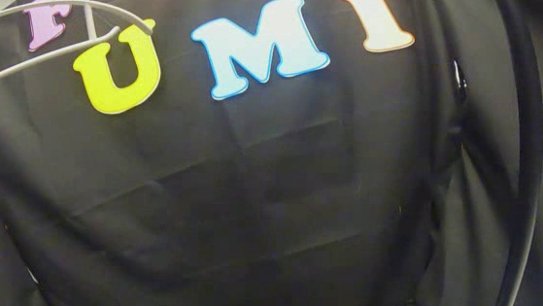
I want to know how far pixel (179, 260) is from the camera. Report lengths in cm. Digits only.
Answer: 84.2
Could you work out the distance between pixel (266, 281) and pixel (429, 279)? Report lengths in cm. Digits only.
Answer: 61.1
How far does pixel (103, 102) lie from the point of view of this shot? Report lengths in cm. Digits only.
Answer: 86.8
Based on this photo, what's the distance between pixel (208, 61) and pixel (103, 102)? Report lengths in cm. Digits only.
Answer: 35.0
So how far away from us is pixel (118, 281) in this picture? Report lengths in cm. Digits only.
Answer: 85.1
From the camera, how far is pixel (208, 61)? Report lengths in cm. Digits only.
Answer: 85.2
From where this photo was taken, how far away is pixel (266, 281)? Report lengths in cm. Digits only.
Answer: 83.2
